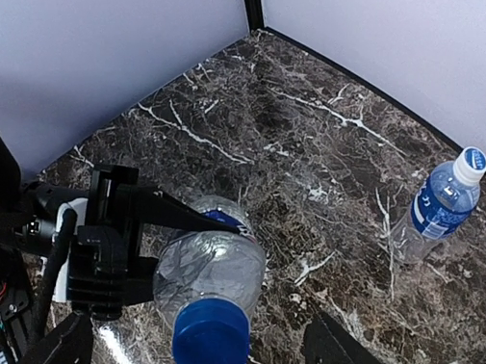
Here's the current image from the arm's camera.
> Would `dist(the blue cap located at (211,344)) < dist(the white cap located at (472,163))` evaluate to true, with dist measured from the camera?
Yes.
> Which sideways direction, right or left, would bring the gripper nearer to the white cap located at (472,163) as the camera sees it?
Right.
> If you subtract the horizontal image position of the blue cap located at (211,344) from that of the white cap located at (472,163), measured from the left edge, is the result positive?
Yes.
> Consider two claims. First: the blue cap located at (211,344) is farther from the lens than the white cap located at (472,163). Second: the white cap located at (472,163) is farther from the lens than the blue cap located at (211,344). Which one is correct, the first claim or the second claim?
The second claim.
